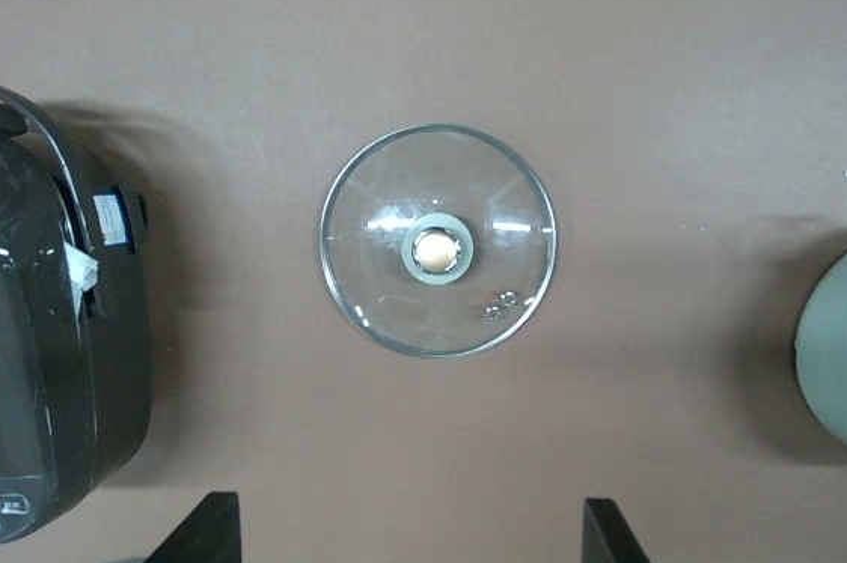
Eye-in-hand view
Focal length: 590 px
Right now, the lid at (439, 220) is 42.3 cm from the gripper tips.
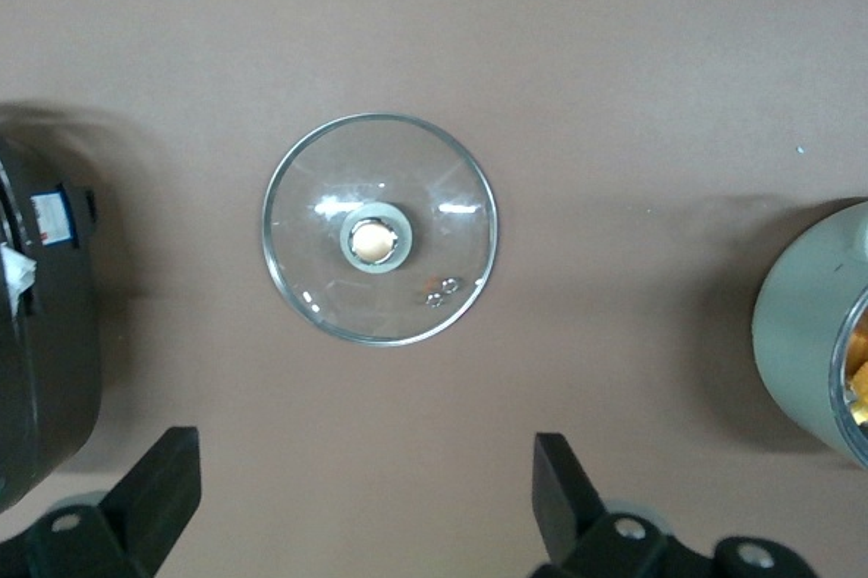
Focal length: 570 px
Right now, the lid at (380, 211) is 39.1 cm from the gripper tips.
